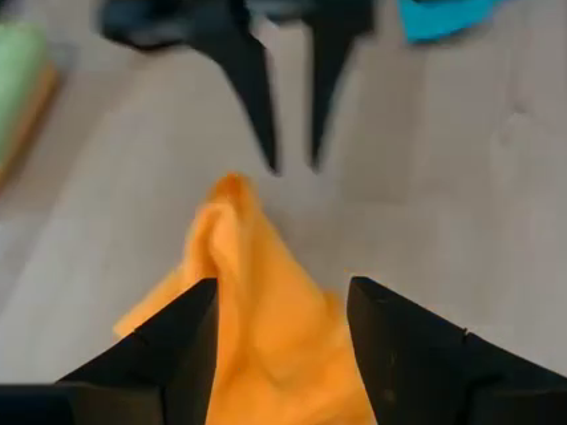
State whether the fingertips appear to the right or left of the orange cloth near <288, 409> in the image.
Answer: left
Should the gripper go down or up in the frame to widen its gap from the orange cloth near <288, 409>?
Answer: up
